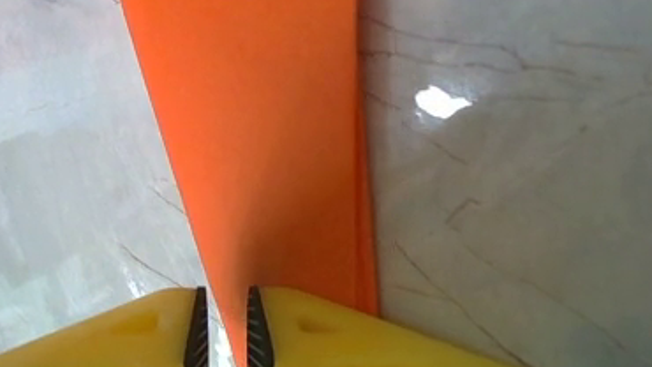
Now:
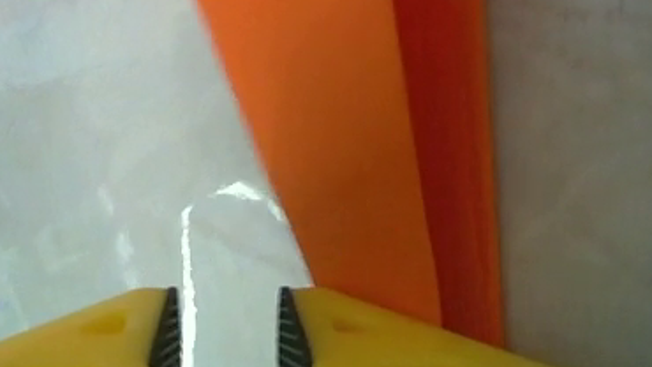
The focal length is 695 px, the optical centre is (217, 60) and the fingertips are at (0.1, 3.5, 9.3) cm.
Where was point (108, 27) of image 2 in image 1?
[48, 71]
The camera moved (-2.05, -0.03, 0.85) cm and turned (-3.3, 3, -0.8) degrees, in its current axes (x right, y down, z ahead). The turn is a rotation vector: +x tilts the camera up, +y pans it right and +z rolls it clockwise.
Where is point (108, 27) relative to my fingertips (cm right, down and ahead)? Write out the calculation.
Same point in image 1: (48, 71)
Lens distortion: small
With the camera's turn undone = (48, 71) rotated by (3.3, -3, 0.8) degrees = (9, 28)
Parallax in x = 9 − 108 = -99 px
Pixels from centre = 9 − 217 = -208 px
Depth = (focal length × move right − pixels from centre × move ahead) ÷ parallax = (695 × (-2.05) − (-208) × 0.85) ÷ (-99) = (-1424.75 − (-176.8)) ÷ (-99) = -1247.95 ÷ (-99) = 12.6 cm
Right of the camera = (x − centre x) × depth ÷ focal length = (108 − 217) × 12.6 ÷ 695 = -2.0 cm
Down from the camera = (y − centre y) × depth ÷ focal length = (27 − 60) × 12.6 ÷ 695 = -0.6 cm
From the fingertips = (right, down, depth) − fingertips = (-2.0, -0.6, 12.6) − (0.1, 3.5, 9.3) = (-2.1, -4.1, 3.3) cm
Between the fingers? no
